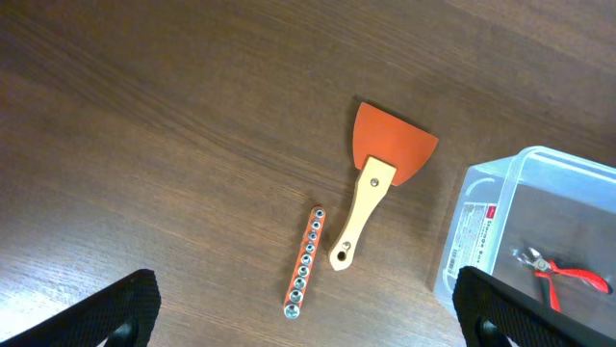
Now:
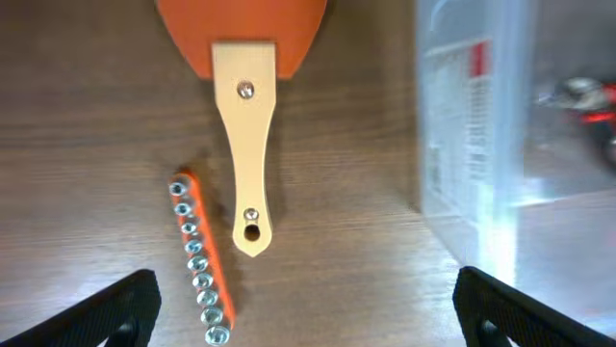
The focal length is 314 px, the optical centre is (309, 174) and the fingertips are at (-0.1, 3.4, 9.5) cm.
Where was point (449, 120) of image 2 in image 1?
[468, 236]
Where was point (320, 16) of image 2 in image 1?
[419, 167]
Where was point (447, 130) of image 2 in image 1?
[465, 241]
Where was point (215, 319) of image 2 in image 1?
[296, 299]
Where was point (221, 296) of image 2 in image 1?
[304, 287]
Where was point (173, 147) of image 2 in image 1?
[320, 193]
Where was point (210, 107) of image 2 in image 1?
[348, 182]
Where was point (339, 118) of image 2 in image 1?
[408, 216]
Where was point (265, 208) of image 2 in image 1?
[354, 246]
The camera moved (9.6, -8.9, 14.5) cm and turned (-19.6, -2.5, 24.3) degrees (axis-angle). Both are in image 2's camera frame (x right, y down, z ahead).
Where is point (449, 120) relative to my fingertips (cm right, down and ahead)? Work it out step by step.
Same point in image 1: (468, 236)
Lens distortion: small
Corrected for the turn = (468, 236) rotated by (19.6, 2.5, -24.3) degrees = (479, 53)
Disparity in y = 53 − 120 = -67 px
Pixels from centre = 53 − 174 = -121 px
Depth = (focal length × move down − pixels from centre × move ahead) ÷ disparity = (314 × (-8.9) − (-121) × 14.5) ÷ (-67) = (-2794.6 − (-1754.5)) ÷ (-67) = -1040.1 ÷ (-67) = 15.5 cm
Right of the camera = (x − centre x) × depth ÷ focal length = (449 − 309) × 15.5 ÷ 314 = 6.9 cm
Down from the camera = (y − centre y) × depth ÷ focal length = (120 − 174) × 15.5 ÷ 314 = -2.7 cm
From the fingertips = (right, down, depth) − fingertips = (6.9, -2.7, 15.5) − (-0.1, 3.4, 9.5) = (7.0, -6.1, 6.0) cm
Is that point where the fingertips would close? no
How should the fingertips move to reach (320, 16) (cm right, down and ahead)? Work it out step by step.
Same point in image 1: (419, 167)
Lens distortion: small
Corrected for the turn = (419, 167) rotated by (19.6, 2.5, -24.3) degrees = (407, 1)
Disparity in x = 407 − 320 = 87 px
Pixels from centre = 407 − 309 = 98 px
Depth = (focal length × move right − pixels from centre × move ahead) ÷ disparity = (314 × 9.6 − 98 × 14.5) ÷ 87 = (3014.4 − 1421) ÷ 87 = 1593.4 ÷ 87 = 18.3 cm
Right of the camera = (x − centre x) × depth ÷ focal length = (320 − 309) × 18.3 ÷ 314 = 0.6 cm
Down from the camera = (y − centre y) × depth ÷ focal length = (16 − 174) × 18.3 ÷ 314 = -9.2 cm
From the fingertips = (right, down, depth) − fingertips = (0.6, -9.2, 18.3) − (-0.1, 3.4, 9.5) = (0.7, -12.6, 8.8) cm
Is that point where the fingertips would close? no
